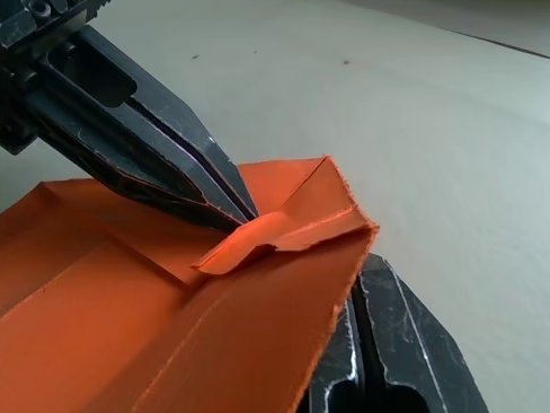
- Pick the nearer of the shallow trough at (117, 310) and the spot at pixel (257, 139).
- The shallow trough at (117, 310).
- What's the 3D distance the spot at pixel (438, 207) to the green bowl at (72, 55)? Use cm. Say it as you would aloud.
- Not found.
